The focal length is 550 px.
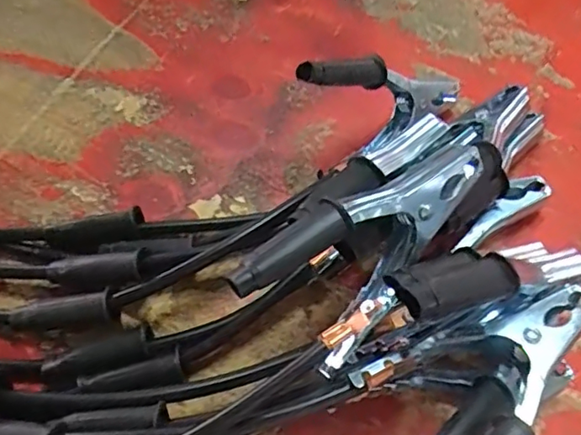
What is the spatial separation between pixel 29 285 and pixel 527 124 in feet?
1.164

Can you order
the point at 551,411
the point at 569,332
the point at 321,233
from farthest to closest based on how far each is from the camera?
the point at 551,411 > the point at 569,332 > the point at 321,233

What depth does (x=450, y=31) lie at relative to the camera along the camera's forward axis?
483mm

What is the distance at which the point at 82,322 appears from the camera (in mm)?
330

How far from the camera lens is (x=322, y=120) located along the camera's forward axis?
16.77 inches

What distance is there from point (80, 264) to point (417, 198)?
20.4cm

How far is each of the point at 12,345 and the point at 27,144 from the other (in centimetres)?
15.4

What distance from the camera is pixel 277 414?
0.887 feet

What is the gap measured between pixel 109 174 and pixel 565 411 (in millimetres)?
331

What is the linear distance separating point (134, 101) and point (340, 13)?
196 mm

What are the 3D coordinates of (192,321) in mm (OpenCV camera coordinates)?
(-61, 65, 344)

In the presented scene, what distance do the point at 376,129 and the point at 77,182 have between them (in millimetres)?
221

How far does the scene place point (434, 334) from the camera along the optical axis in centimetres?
28.2

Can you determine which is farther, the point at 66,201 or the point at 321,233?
the point at 66,201

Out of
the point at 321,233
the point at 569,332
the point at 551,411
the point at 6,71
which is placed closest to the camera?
the point at 321,233

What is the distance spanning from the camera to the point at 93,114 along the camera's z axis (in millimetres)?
426

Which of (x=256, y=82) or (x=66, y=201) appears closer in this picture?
(x=66, y=201)

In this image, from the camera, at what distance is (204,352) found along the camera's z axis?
32.4 cm

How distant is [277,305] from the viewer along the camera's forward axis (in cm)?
34.3

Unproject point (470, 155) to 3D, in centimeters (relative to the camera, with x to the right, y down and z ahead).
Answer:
(9.4, -3.2, 28.8)

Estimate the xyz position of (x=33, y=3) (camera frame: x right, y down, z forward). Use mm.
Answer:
(-226, -188, 485)

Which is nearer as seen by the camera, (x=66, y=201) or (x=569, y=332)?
(x=569, y=332)

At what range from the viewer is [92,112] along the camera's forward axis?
42.7 cm
